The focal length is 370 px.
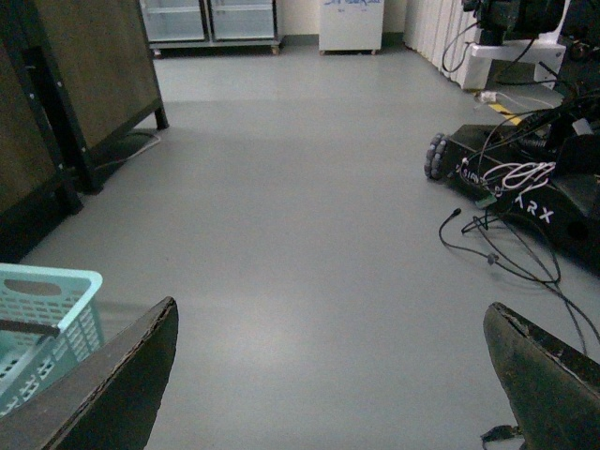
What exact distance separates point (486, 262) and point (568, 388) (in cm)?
93.1

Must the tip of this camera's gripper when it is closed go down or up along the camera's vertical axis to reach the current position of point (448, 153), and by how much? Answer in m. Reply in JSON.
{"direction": "up", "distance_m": 0.261}

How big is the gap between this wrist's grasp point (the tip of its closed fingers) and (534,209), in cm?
99.6

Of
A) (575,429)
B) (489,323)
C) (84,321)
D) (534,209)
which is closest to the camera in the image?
(575,429)

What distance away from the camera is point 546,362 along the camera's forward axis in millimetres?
77

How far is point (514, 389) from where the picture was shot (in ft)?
0.29

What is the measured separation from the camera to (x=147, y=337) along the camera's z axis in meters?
0.08

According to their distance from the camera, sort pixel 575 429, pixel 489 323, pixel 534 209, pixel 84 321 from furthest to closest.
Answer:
pixel 534 209 → pixel 84 321 → pixel 489 323 → pixel 575 429

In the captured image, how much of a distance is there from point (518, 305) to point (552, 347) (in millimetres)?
825

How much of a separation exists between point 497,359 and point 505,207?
3.362 ft

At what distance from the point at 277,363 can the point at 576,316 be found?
0.60 metres

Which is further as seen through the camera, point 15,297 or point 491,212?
point 491,212

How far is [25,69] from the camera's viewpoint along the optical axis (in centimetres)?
96.7

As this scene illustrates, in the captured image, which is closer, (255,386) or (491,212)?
(255,386)

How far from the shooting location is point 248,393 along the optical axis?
63.9 cm

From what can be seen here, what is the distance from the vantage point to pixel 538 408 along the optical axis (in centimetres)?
8.0

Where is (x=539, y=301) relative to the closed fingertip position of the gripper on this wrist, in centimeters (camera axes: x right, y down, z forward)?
(50.2, 13.1, 68.8)

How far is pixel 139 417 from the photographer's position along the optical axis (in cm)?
8.0

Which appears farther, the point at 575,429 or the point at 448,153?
the point at 448,153

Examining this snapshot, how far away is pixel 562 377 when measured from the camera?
7.3 cm

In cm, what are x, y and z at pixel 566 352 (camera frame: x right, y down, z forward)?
(5.6, 2.6, 7.7)

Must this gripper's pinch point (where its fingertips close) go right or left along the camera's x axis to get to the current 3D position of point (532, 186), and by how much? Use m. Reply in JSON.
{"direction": "right", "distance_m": 0.564}

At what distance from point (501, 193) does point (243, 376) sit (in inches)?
31.52

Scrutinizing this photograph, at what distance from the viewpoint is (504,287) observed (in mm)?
833

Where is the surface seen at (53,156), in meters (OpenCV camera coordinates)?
(-0.721, -0.215, 1.082)

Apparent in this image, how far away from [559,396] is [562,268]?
98.0cm

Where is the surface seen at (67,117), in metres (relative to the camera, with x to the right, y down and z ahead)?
(-0.689, -0.332, 1.097)
